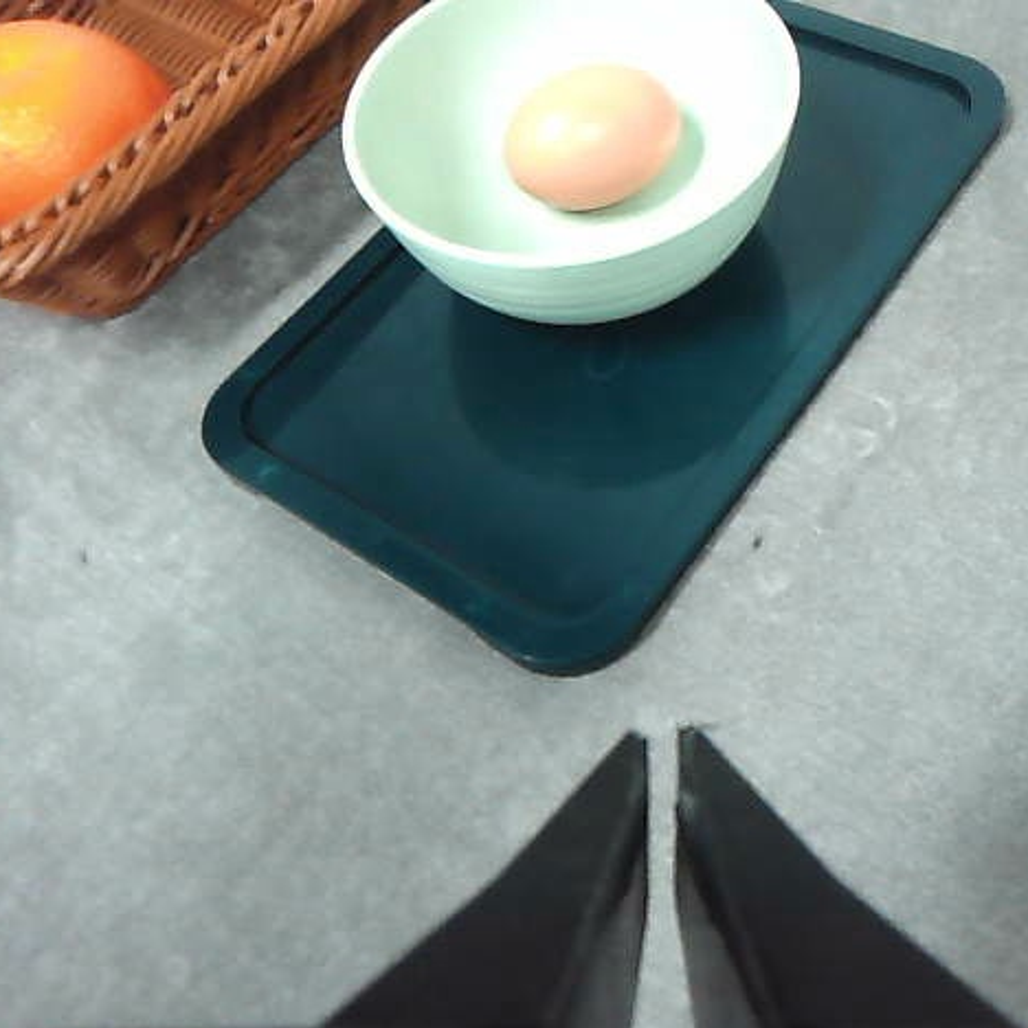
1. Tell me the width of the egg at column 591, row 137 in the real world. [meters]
Something like 0.057 m.
